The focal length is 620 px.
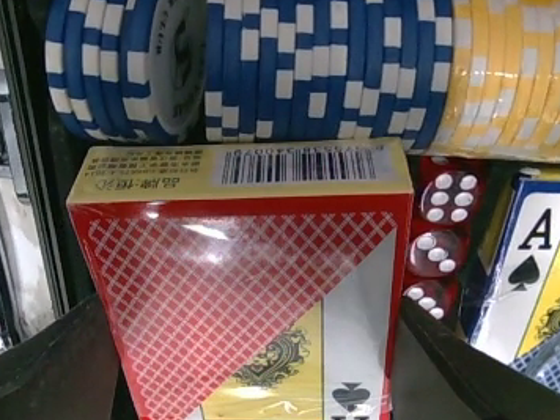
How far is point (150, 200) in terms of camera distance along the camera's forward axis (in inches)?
4.55

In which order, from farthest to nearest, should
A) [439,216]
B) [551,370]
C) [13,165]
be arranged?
[551,370] → [439,216] → [13,165]

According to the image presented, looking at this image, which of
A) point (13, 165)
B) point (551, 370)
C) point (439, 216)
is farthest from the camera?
point (551, 370)

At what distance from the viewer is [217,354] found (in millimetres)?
140

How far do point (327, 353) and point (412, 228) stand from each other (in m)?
0.045

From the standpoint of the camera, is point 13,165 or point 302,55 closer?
point 302,55

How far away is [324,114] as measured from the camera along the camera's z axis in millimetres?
123

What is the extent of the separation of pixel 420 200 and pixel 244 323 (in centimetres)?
5.7

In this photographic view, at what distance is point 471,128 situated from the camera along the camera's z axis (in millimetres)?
126

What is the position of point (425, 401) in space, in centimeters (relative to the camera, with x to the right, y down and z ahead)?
(2.5, 3.3, 10.5)

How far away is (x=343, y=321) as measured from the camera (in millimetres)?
132

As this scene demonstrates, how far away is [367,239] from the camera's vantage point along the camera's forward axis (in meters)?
0.119

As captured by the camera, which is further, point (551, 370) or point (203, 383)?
point (551, 370)

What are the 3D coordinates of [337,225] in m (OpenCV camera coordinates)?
(0.011, 0.003, 0.117)

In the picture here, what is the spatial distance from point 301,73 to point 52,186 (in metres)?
0.066

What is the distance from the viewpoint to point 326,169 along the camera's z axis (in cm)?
11.9

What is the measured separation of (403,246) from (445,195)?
4.3 cm

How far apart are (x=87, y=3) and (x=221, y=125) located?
0.110 ft

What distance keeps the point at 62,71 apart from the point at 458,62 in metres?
0.076

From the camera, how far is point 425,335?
112 mm

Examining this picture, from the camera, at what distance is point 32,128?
0.446 ft

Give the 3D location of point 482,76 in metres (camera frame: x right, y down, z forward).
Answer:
(0.039, -0.026, 0.119)

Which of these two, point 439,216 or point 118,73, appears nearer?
point 118,73
